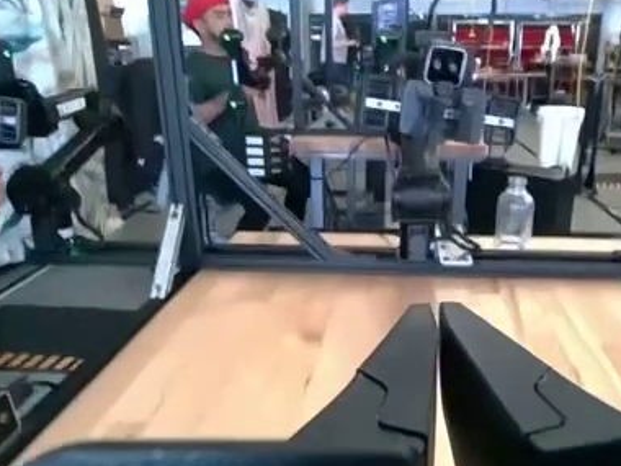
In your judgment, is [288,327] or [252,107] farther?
[252,107]

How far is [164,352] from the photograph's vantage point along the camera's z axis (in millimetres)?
658

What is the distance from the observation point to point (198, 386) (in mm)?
583

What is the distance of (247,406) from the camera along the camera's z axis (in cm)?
54.1

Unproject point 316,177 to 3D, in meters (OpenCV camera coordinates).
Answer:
(0.031, -0.235, 2.280)

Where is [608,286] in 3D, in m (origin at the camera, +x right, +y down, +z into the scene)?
(0.450, 0.081, 0.754)

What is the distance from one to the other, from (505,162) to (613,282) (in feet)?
7.935

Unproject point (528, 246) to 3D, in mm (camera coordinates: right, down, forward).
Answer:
(385, 23, 901)

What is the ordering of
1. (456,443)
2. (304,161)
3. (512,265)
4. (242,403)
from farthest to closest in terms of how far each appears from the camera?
(304,161) > (512,265) > (242,403) > (456,443)

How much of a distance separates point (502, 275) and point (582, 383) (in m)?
0.296

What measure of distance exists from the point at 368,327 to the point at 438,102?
294 millimetres

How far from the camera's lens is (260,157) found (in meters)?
2.399

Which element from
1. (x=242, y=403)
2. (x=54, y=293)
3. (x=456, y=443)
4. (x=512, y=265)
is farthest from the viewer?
(x=54, y=293)

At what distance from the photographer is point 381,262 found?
33.26 inches

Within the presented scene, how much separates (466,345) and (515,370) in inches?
0.42

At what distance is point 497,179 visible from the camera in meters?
2.910

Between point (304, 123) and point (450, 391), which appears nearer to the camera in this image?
point (450, 391)

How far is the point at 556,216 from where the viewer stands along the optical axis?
2726 mm

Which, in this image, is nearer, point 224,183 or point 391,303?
point 391,303

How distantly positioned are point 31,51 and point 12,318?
1551 millimetres

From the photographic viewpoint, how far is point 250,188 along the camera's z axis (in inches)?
33.14

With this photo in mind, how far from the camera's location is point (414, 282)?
2.672 ft

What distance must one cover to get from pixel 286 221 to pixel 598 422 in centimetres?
79.5
